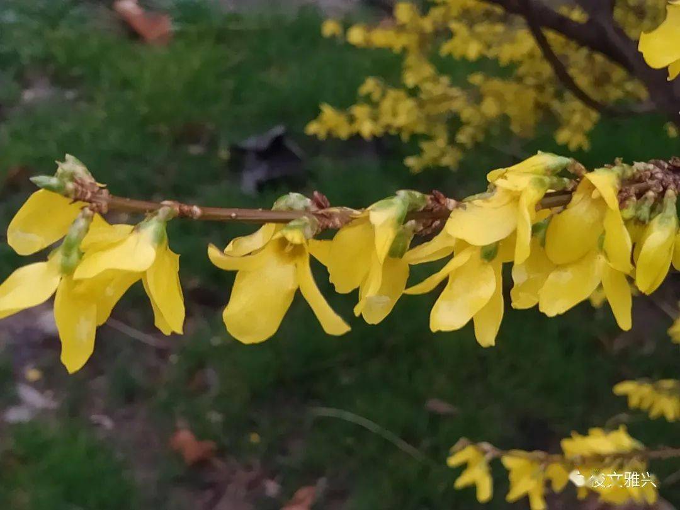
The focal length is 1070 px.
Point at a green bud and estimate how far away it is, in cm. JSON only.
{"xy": [75, 241], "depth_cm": 21.9}
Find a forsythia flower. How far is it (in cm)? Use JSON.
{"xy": [271, 282], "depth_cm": 22.8}
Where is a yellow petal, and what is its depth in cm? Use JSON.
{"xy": [261, 298], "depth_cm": 22.7}
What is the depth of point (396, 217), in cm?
22.5
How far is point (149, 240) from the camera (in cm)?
22.0
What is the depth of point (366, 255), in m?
0.232
